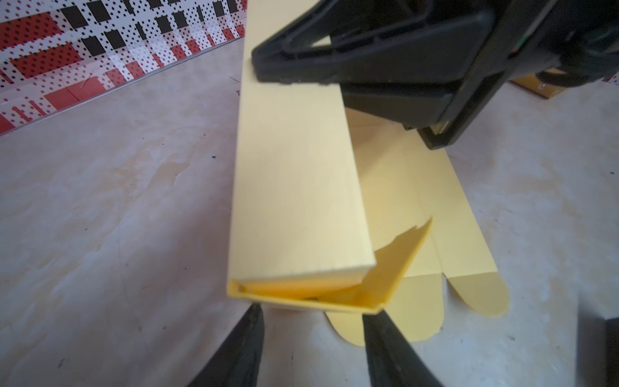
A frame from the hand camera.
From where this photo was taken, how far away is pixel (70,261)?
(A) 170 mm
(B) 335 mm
A
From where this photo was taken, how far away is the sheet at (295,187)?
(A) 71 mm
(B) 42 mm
A
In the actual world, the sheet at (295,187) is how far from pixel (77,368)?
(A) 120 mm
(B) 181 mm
B
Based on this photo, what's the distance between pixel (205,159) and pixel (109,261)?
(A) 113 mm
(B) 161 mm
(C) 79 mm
A
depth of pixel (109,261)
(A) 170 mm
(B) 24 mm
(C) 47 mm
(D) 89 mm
A
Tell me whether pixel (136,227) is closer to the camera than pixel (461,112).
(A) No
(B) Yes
A
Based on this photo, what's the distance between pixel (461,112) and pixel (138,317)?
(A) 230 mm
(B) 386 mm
A
